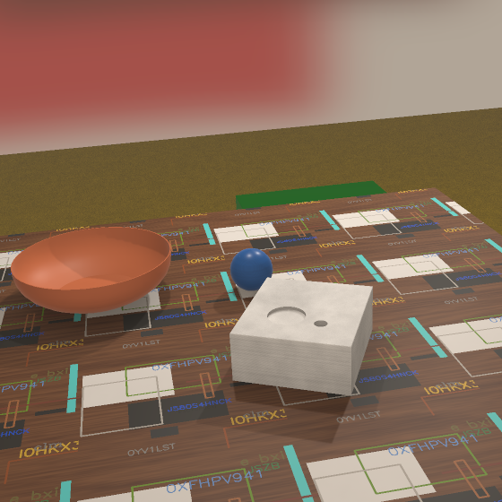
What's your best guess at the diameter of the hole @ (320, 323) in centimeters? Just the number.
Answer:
1.4
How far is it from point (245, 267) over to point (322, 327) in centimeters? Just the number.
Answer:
21.2
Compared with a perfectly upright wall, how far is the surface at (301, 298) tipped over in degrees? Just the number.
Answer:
90
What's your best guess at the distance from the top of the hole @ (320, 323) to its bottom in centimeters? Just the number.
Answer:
0.6
